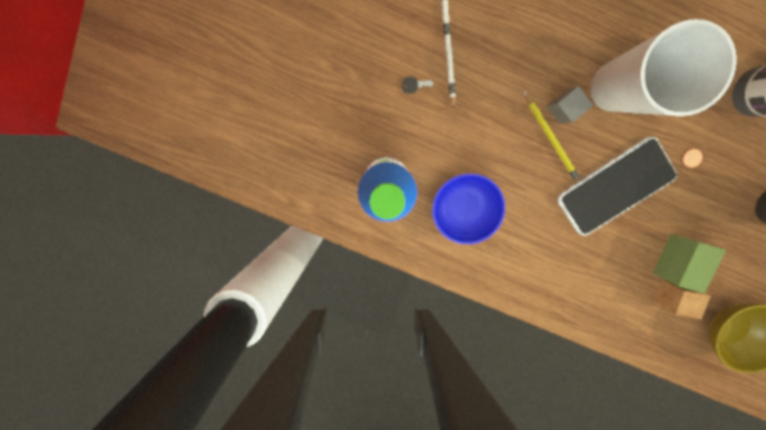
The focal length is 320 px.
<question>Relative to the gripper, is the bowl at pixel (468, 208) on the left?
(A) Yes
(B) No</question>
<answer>(B) No</answer>
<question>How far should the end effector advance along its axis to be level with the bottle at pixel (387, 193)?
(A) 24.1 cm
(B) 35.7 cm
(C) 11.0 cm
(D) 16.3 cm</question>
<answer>(C) 11.0 cm</answer>
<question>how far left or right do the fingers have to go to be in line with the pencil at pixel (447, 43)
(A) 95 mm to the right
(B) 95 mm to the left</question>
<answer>(A) 95 mm to the right</answer>
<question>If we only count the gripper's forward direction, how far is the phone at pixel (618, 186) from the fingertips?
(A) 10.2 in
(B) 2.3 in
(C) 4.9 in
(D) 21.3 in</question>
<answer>(A) 10.2 in</answer>
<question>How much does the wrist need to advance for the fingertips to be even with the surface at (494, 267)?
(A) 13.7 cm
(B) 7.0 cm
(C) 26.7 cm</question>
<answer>(C) 26.7 cm</answer>
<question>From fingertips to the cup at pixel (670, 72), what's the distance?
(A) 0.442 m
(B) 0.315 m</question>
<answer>(A) 0.442 m</answer>
